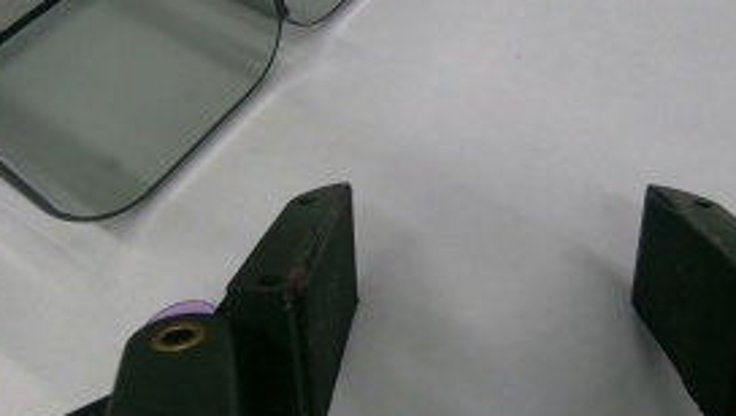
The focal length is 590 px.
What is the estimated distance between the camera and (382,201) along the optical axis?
11.8cm

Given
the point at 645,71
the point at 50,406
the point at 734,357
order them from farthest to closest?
the point at 645,71
the point at 50,406
the point at 734,357

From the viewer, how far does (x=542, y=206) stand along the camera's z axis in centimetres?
11.3

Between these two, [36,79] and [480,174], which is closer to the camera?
[480,174]

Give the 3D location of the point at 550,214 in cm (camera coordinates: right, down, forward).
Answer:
(3.6, 0.1, 11.2)

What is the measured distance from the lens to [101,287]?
0.115 metres

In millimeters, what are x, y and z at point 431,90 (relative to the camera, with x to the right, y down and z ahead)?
(14, -26, 131)

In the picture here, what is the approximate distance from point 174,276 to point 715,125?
11.5cm

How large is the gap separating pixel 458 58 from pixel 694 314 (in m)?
0.084

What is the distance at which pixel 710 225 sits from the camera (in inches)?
2.76

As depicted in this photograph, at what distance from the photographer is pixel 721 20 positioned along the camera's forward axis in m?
0.133

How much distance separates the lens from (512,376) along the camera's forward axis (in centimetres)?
9.7

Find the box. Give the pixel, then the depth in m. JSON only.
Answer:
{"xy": [104, 63], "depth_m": 0.143}

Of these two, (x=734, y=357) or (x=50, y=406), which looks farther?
(x=50, y=406)

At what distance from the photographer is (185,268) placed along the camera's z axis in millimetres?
115

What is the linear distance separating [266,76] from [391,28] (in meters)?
0.032

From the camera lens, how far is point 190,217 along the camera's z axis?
121 mm
